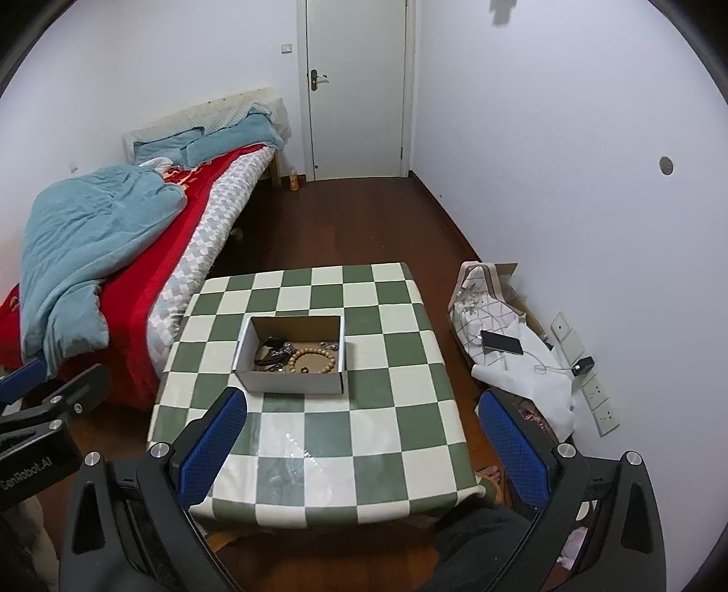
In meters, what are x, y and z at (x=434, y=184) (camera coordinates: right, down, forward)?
(0.529, -0.920, 1.879)

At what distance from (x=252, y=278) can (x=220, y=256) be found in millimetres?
1060

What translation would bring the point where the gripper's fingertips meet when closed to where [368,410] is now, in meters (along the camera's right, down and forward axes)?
(0.009, 0.134, 0.320)

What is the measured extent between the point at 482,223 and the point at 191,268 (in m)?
1.31

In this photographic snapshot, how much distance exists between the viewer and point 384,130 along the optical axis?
2074mm

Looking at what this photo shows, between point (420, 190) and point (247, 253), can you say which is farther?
point (420, 190)

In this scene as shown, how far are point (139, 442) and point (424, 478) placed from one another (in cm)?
104.1

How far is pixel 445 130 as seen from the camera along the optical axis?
149.2cm

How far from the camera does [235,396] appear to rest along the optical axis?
100 mm

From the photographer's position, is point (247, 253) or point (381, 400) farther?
point (247, 253)

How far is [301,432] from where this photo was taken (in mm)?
419

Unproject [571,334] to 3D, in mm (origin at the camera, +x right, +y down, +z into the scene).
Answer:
(691, 82, 739)

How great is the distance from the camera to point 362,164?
229.9 centimetres

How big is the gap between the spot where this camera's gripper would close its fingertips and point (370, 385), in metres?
0.37

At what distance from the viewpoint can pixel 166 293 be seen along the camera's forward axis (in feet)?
2.04

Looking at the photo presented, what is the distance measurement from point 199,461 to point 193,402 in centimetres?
47.8

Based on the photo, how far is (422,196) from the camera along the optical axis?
2.12m

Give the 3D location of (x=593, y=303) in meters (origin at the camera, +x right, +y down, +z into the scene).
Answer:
(0.696, -0.017, 0.636)

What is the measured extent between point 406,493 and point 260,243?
1.60m

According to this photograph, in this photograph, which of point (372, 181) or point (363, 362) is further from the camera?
point (372, 181)

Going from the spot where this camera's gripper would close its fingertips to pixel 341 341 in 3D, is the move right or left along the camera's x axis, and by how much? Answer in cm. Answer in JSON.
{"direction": "left", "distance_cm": 3.5}

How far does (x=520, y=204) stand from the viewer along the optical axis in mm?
956

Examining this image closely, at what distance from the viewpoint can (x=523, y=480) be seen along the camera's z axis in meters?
0.07

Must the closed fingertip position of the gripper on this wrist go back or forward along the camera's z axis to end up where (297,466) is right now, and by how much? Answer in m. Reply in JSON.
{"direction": "forward", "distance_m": 0.248}

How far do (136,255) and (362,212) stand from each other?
1506 millimetres

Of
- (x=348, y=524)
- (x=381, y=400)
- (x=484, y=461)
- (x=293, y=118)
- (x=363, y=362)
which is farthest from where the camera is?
(x=293, y=118)

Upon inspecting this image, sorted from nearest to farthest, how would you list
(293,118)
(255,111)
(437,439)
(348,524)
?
(348,524)
(437,439)
(255,111)
(293,118)
